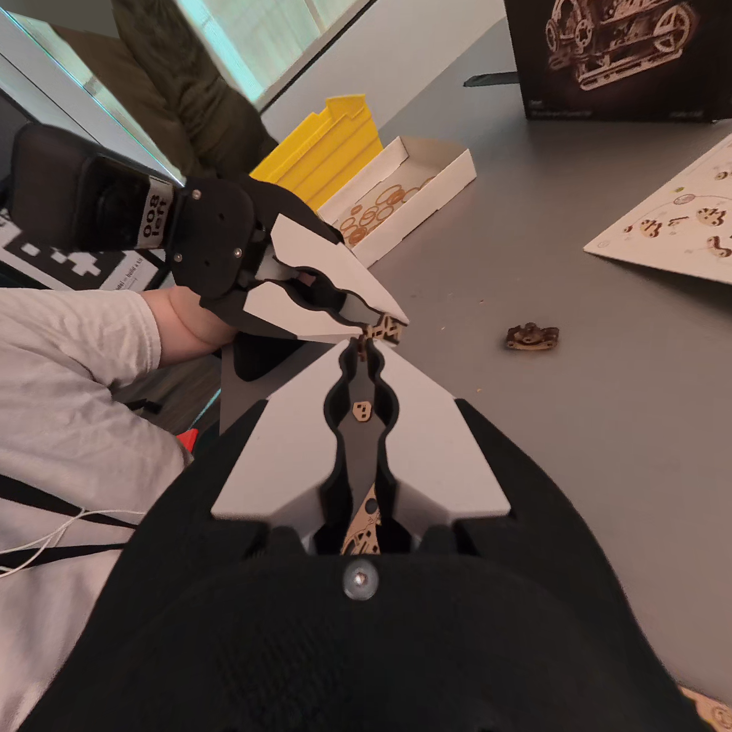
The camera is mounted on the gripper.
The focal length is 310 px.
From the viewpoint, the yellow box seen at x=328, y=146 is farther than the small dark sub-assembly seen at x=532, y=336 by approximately 24 cm.
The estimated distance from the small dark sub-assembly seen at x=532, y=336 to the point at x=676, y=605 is 14 cm.
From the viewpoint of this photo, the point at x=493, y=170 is 35 cm away.
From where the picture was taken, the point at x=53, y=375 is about 33 cm away.
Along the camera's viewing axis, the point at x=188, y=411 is 205 cm out.
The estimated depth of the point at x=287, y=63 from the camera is 216 cm.
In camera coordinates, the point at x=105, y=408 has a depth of 37 cm.
